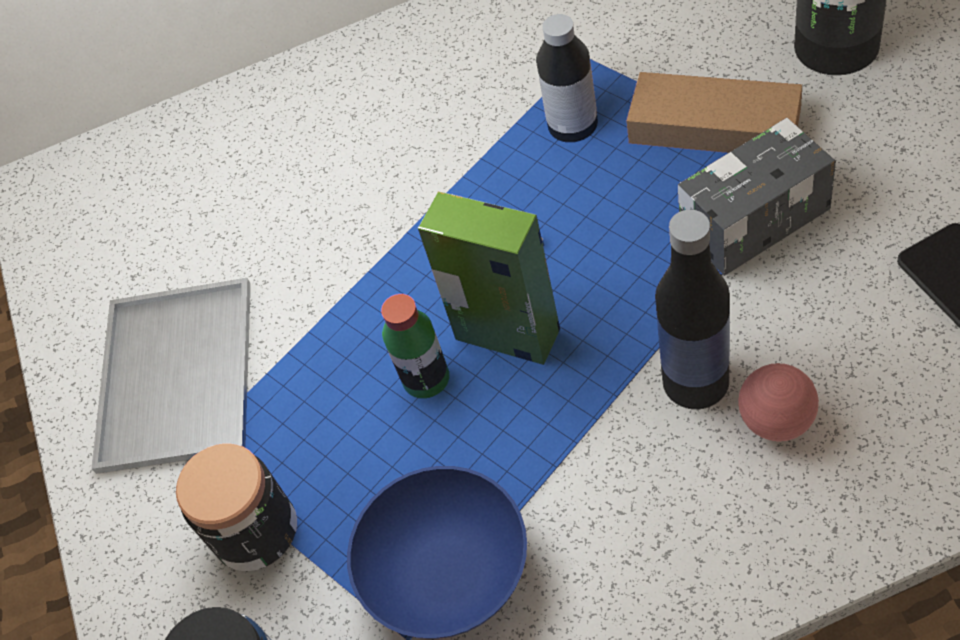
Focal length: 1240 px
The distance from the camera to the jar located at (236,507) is 100.7 centimetres.
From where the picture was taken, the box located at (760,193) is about 112.7 centimetres away.
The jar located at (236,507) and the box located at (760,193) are 54.1 centimetres apart.
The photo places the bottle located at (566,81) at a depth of 122.0 centimetres.
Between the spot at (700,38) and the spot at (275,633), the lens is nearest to the spot at (275,633).
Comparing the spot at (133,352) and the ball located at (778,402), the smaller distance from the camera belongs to the ball located at (778,402).
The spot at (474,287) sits 108.1 centimetres from the camera.
